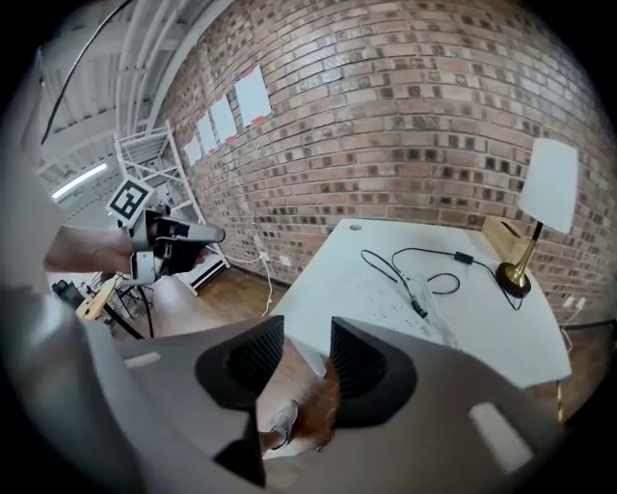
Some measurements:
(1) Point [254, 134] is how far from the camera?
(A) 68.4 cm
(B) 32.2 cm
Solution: (A) 68.4 cm
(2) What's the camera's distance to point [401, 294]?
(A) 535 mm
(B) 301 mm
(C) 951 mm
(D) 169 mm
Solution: (B) 301 mm
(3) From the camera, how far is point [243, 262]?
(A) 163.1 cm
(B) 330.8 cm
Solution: (A) 163.1 cm
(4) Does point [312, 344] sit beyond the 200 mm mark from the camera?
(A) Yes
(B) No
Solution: (A) Yes
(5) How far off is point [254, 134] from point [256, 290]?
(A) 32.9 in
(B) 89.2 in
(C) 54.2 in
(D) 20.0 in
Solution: (C) 54.2 in
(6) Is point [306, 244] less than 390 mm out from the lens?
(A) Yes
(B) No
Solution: (B) No
